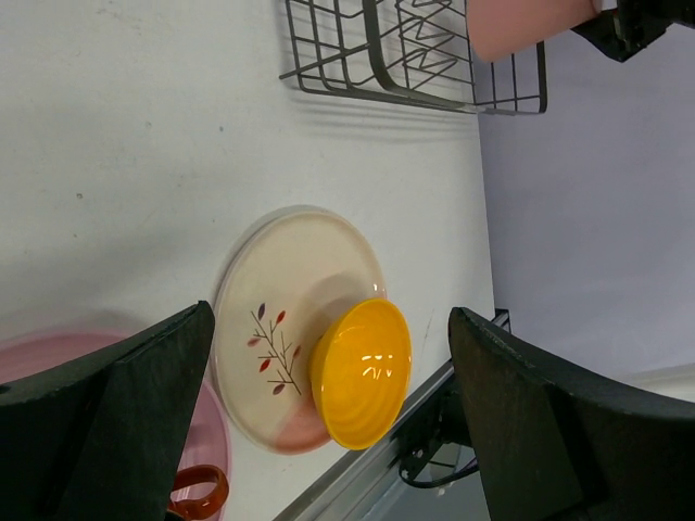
Query: Sideways, where's the pink plate located at (29, 355) compared to the fingertips? Answer in centimeters.
Result: left: 15.1 cm
Query: How far is the pink plate located at (29, 355) in front of your fingers, counting only the direction they point? Answer in centimeters.
Result: roughly 1.4 cm
Query: how much to nudge the hand left or right for the yellow bowl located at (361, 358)
Answer in centimeters.
Result: right: 1.9 cm
Query: How far past the fingertips, in the pointing direction, is the yellow bowl? Answer in centimeters.
Result: roughly 10.1 cm
Query: How far ahead along the tool axis is the cream plate located at (307, 266) from the TCP? Answer in centimeters.
Result: roughly 15.4 cm
Query: Whether the cream plate located at (307, 266) is to the gripper's right. Reply YES or NO.
Result: NO
